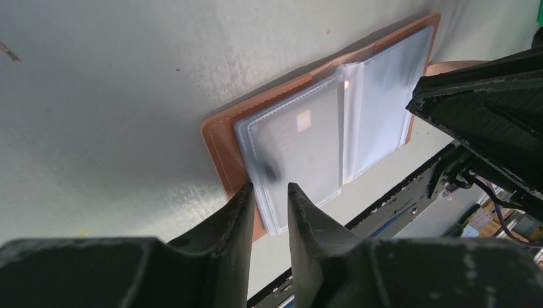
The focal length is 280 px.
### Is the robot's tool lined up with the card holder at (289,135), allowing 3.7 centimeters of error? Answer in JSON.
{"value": true}

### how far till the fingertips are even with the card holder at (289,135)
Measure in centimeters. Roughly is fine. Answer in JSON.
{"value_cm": 2}

